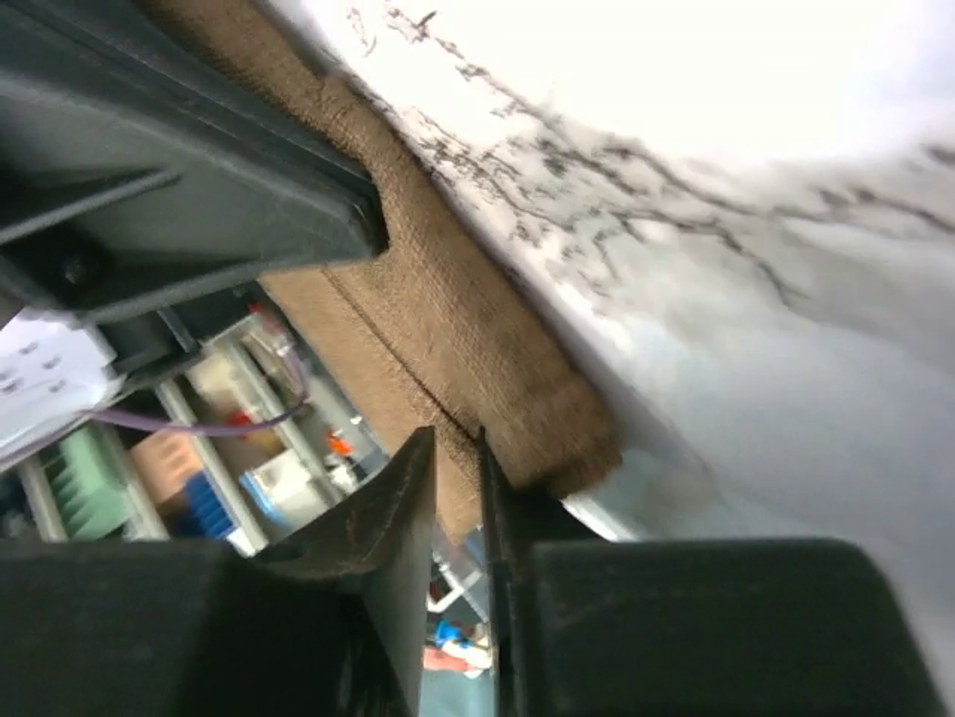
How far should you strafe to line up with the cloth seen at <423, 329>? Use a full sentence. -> Compared with the fingertips, the cloth seen at <423, 329> sits off to the side by 0.6 cm to the left.
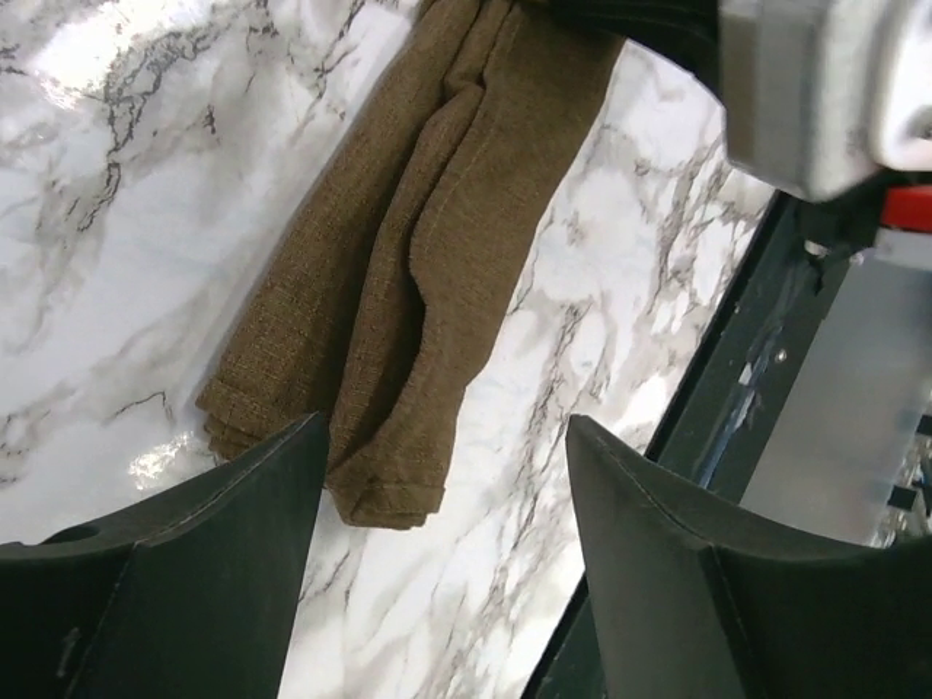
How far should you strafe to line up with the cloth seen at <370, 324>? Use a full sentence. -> Compared with the fingertips, the cloth seen at <370, 324> sits off to the side by 2.5 cm to the left.
